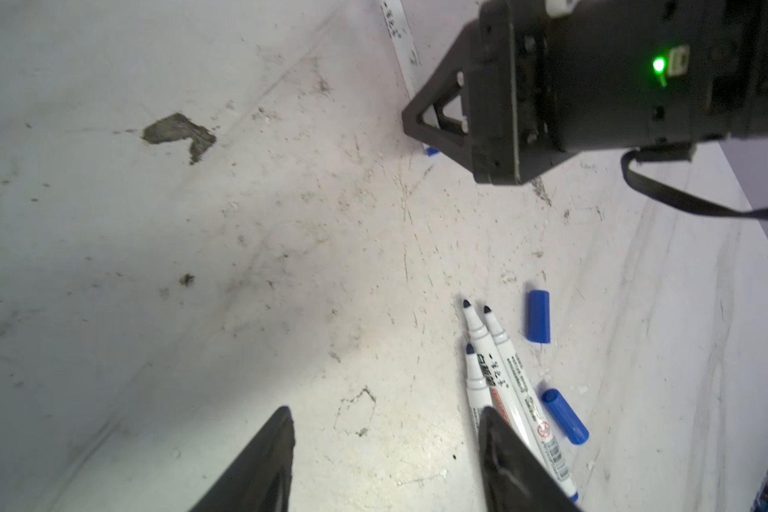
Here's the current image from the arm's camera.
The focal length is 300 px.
Compared with the fingertips, the blue cap at (557, 407) sits off to the side by 0.11 m right.
The left-right offset of the slim white marker pen at (519, 373) with respect to the end effector is 0.08 m right.
Along the camera's viewing axis, the slim white marker pen at (519, 373) is 0.19 m out.
The approach-axis offset between the TCP and the blue cap at (557, 407) is 0.08 m.
